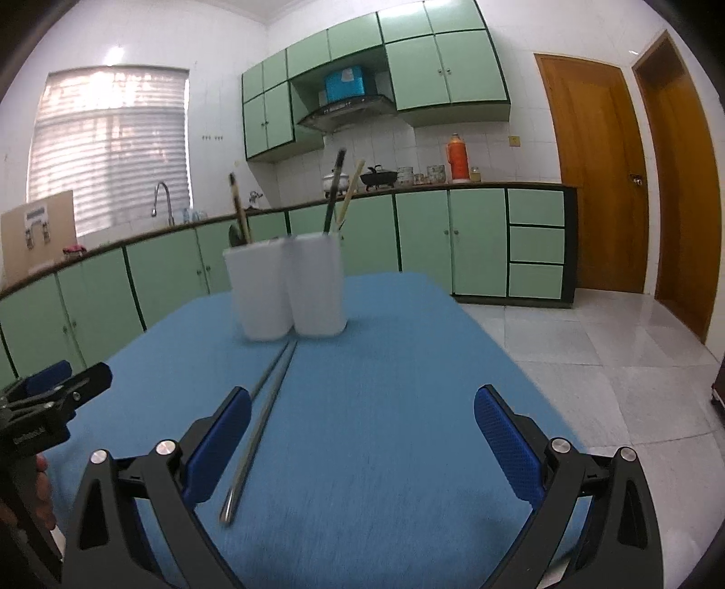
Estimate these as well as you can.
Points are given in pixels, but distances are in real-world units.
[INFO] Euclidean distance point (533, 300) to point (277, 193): 262.6 cm
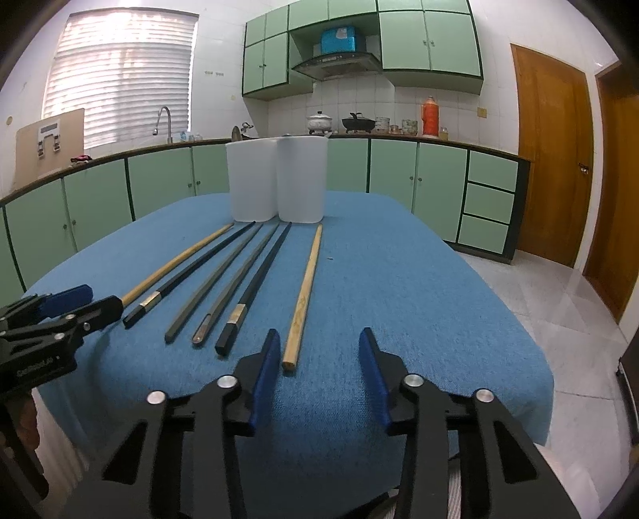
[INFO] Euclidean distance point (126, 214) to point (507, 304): 222.4 cm
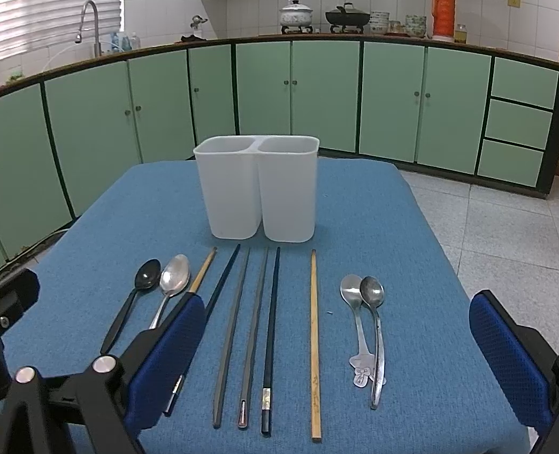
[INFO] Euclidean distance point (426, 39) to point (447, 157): 68.3 cm
